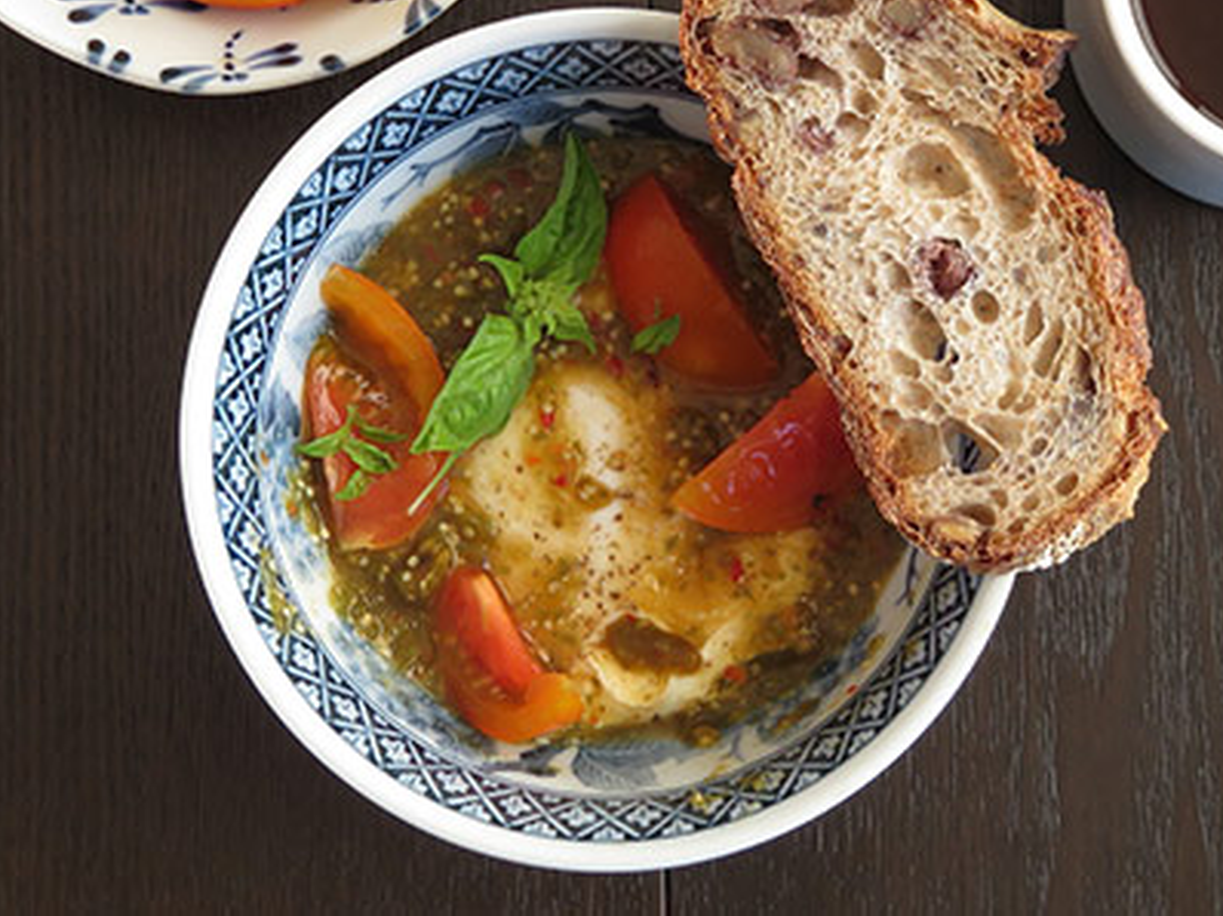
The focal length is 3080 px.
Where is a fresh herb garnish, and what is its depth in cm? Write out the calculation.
Location: (523, 318)
Edge pixels: (416, 502), (597, 173)
Apparent size = √((597 − 416)² + (502 − 173)²) = 376 px
Physical size ≈ 7.3 cm
Distance = focal length × physical size / apparent size = 3080 × 7.3 / 376 = 59.8 cm
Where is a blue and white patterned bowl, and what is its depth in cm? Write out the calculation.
Location: (296, 576)
Edge pixels: (308, 133), (689, 859)
Apparent size = √((689 − 308)² + (859 − 133)²) = 820 px
Physical size ≈ 15.4 cm
Distance = focal length × physical size / apparent size = 3080 × 15.4 / 820 = 57.8 cm
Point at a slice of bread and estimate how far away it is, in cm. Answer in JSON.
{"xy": [929, 241], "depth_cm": 57.3}
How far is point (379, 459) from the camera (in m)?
0.59
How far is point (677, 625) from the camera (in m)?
0.60
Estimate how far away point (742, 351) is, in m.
0.60
